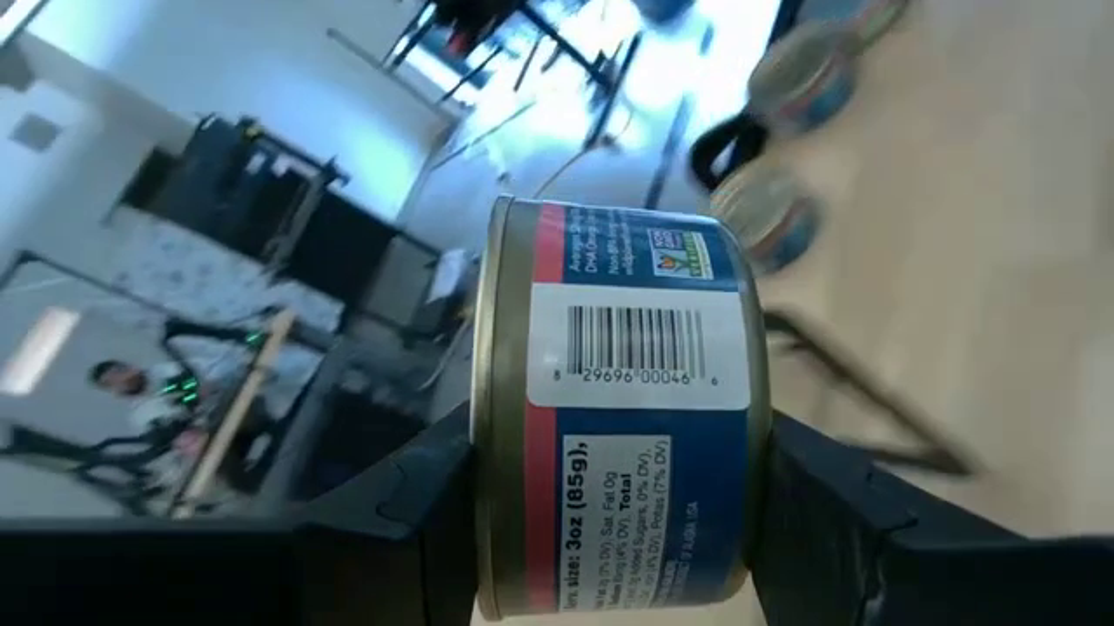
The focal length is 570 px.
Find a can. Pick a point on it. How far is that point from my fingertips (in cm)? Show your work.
Where the fingertips would meet: pixel (614, 417), depth ~ 11.0 cm
Can: pixel (620, 379), depth ~ 8.1 cm
Forward = object depth - fingertip depth = 8.1 - 11.0 = -2.9 cm
Right of the fingertips ~ -0.2 cm
Down from the fingertips ~ -1.0 cm
Distance = sqrt(forward**2 + right**2 + down**2) = sqrt((-2.9)**2 + (-0.2)**2 + (-1.0)**2) = 3.1 cm
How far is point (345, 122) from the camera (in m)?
3.823
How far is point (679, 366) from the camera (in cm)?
8.3
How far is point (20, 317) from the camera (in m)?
3.147
